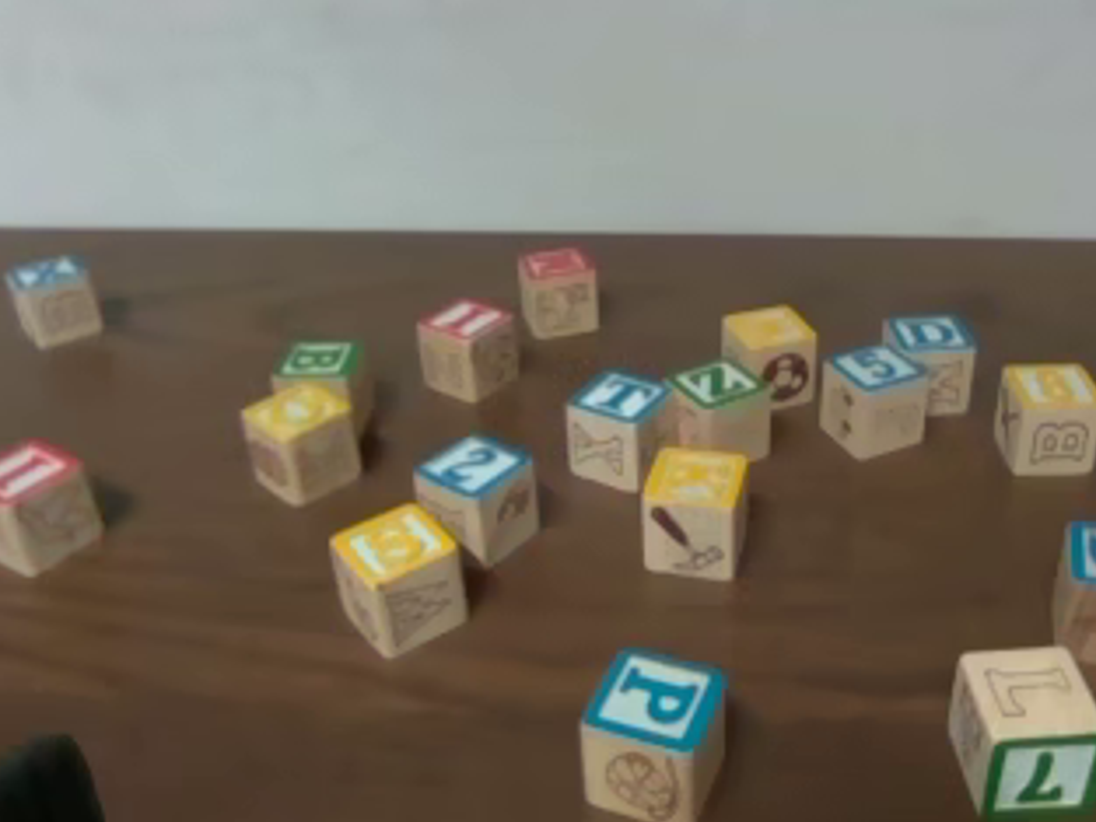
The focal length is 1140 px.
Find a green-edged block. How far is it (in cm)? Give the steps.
Position in the image: (1027, 736)
Endpoints: (1031, 648), (1031, 816)
Apparent size = 816 - 648 = 168 px
Physical size ≈ 4.2 cm
Depth = focal length × physical size / apparent size = 1140 × 4.2 / 168 = 28.5 cm
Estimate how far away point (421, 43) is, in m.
0.57
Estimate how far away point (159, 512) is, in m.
0.41
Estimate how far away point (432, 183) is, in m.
0.61
